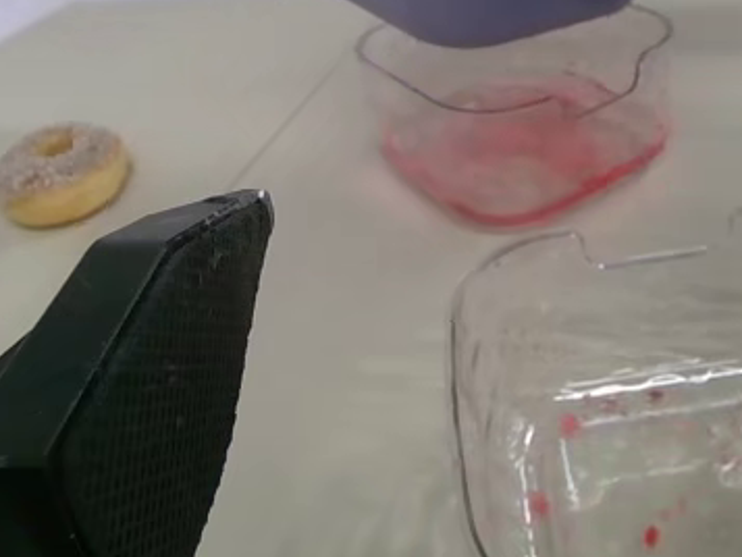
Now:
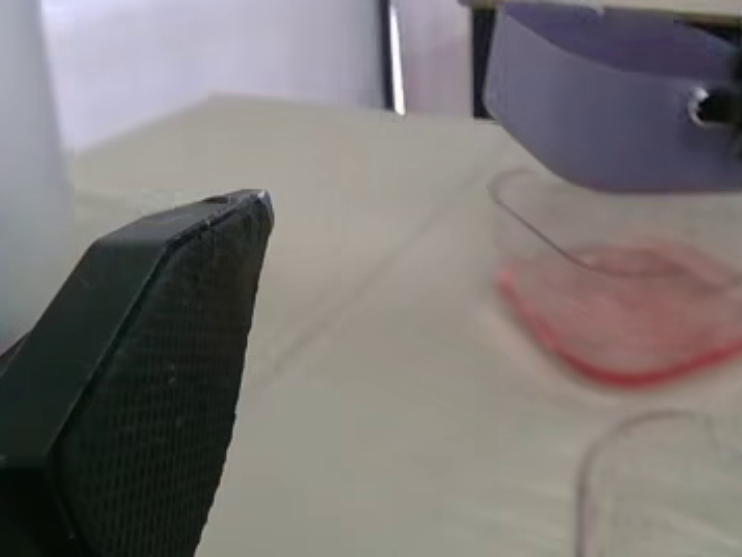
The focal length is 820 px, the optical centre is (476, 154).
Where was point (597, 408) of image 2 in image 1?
[488, 250]
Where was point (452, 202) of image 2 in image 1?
[330, 75]
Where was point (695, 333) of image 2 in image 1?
[577, 162]
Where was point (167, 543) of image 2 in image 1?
on the gripper
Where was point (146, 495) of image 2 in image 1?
on the gripper
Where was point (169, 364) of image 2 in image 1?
on the gripper
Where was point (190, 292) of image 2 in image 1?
on the gripper
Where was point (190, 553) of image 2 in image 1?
on the gripper
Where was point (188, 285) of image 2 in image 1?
on the gripper
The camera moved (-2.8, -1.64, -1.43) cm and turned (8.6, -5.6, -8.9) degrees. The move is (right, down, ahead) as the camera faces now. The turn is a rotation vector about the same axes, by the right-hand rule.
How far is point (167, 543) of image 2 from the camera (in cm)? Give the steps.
Same point in image 1: it moves with the camera, so can't triangulate
Estimated depth ≈ 6.9 cm
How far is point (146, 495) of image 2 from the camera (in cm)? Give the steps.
Same point in image 1: it moves with the camera, so can't triangulate
Estimated depth ≈ 6.6 cm
